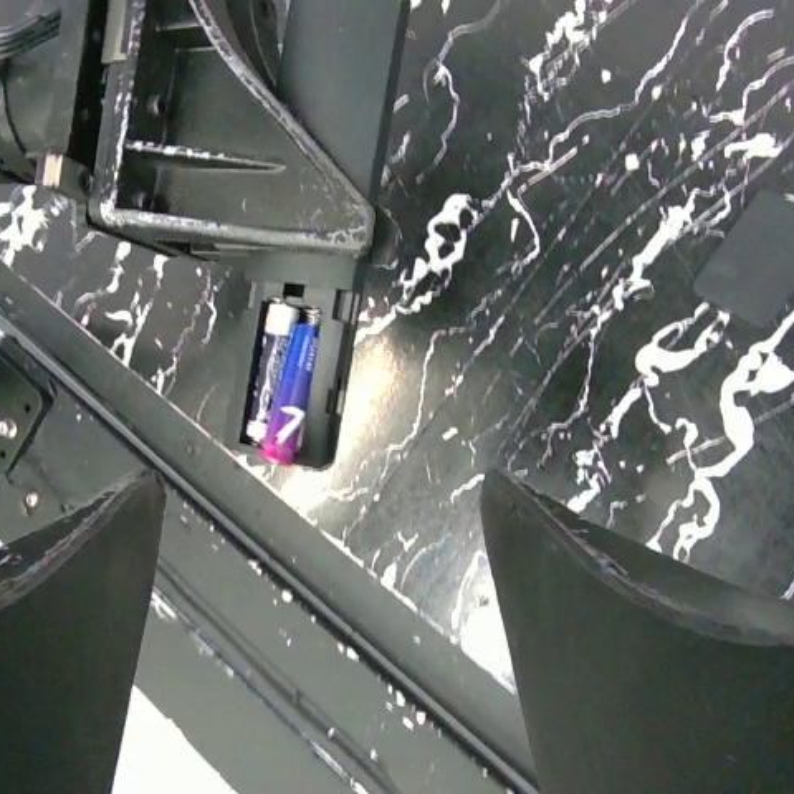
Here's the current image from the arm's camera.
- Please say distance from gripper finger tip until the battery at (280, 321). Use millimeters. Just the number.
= 69
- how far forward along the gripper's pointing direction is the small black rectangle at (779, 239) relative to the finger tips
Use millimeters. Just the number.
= 168
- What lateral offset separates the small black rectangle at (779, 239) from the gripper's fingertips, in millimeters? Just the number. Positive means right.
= 210
